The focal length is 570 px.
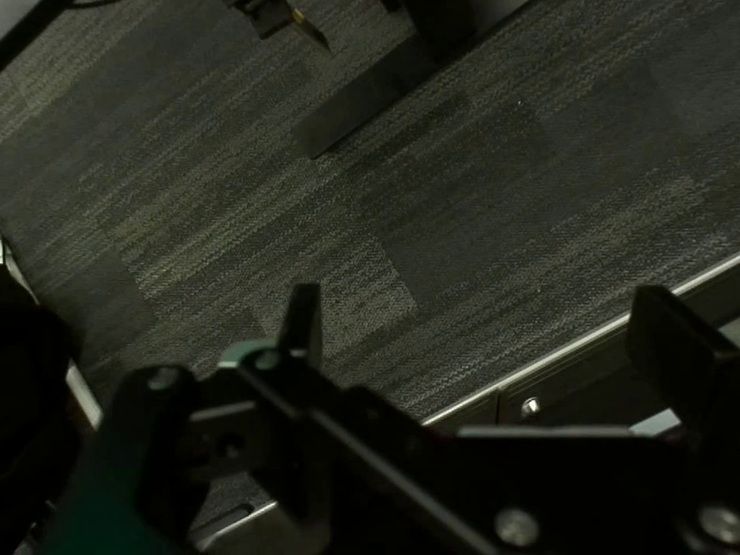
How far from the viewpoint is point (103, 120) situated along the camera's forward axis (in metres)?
1.356

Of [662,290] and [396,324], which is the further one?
[396,324]

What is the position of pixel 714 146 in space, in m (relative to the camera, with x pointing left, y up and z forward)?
(-0.624, 0.237, 1.023)

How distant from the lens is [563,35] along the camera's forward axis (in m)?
1.075

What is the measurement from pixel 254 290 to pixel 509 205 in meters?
0.589

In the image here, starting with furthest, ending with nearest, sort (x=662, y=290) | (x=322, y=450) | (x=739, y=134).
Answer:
1. (x=739, y=134)
2. (x=662, y=290)
3. (x=322, y=450)

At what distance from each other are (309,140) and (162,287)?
0.499m

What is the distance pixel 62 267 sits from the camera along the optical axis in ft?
4.664

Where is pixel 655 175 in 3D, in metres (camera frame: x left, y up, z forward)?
(-0.533, 0.191, 1.052)

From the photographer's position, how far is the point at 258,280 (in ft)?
4.197

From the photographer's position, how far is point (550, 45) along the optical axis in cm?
108.2

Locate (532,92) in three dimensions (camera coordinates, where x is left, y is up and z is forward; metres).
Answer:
(-0.315, 0.360, 1.096)

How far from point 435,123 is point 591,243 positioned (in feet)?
1.282

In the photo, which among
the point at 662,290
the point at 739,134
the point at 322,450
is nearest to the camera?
the point at 322,450

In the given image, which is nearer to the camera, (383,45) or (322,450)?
(322,450)

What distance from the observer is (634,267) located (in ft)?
3.521

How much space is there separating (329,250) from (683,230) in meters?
0.695

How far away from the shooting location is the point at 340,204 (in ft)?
3.989

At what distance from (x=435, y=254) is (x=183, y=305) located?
1.991 feet

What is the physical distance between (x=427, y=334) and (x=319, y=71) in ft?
1.984

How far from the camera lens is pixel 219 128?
1.280 meters

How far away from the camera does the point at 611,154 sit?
3.504ft
